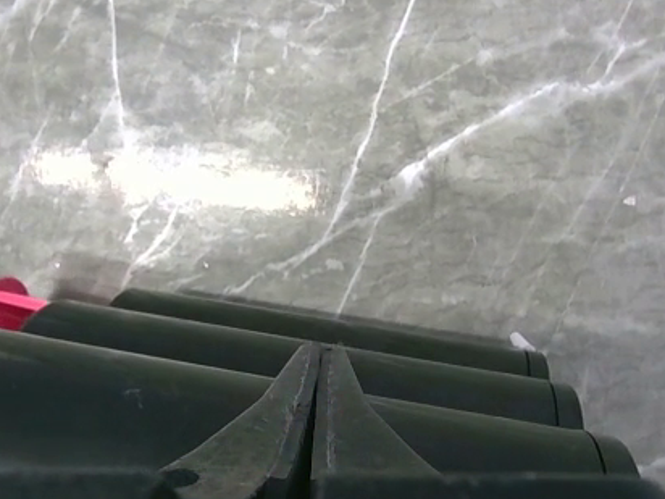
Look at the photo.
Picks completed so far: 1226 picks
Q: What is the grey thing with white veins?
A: It is a marble-patterned surface.
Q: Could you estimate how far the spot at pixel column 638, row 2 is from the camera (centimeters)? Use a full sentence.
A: From where the picture was taken, the spot at pixel column 638, row 2 is about 28.8 cm away.
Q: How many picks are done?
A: 1226 picks
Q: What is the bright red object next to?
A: The dark rounded bars
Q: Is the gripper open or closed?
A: The gripper is closed.
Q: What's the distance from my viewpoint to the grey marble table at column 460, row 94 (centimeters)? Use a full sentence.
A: From where the picture was taken, the grey marble table at column 460, row 94 is about 30.2 cm away.
